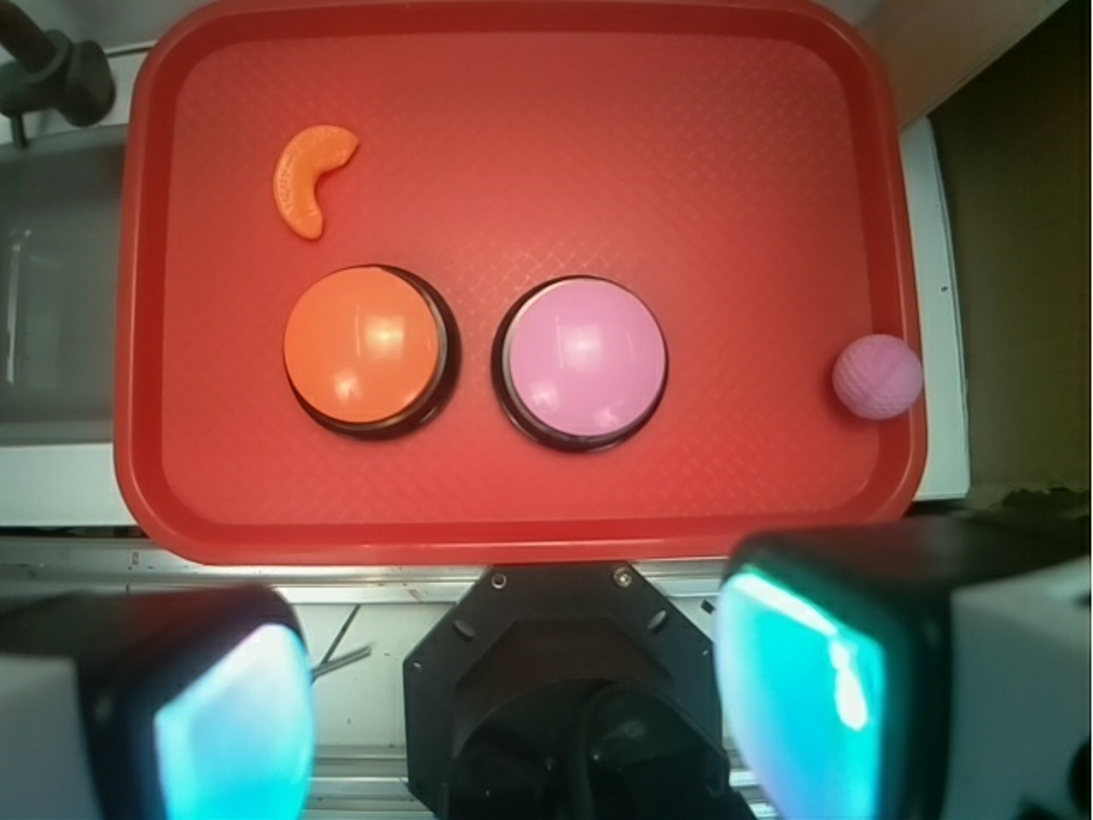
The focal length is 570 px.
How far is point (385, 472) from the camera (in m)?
0.290
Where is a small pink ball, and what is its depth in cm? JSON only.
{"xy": [875, 378], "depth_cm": 26.2}
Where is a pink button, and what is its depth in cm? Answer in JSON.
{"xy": [581, 363], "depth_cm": 26.1}
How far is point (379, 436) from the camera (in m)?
0.283
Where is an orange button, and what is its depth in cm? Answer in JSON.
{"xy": [362, 351], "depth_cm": 25.8}
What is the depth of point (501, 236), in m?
0.297
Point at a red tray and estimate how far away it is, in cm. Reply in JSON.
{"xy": [514, 515], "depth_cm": 29.1}
